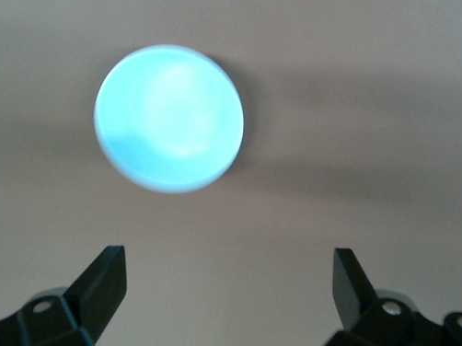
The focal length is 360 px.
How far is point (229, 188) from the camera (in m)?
0.352
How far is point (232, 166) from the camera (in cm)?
34.6
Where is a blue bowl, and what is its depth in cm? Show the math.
Pixel: (168, 113)
Endpoints: (94, 118), (242, 118)
Span in the image = 242 − 94 = 148 px
Physical span ≈ 12.1 cm
Depth = focal length × physical span / span in the image = 360 × 12.1 / 148 = 29.4 cm
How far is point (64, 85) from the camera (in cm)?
32.1
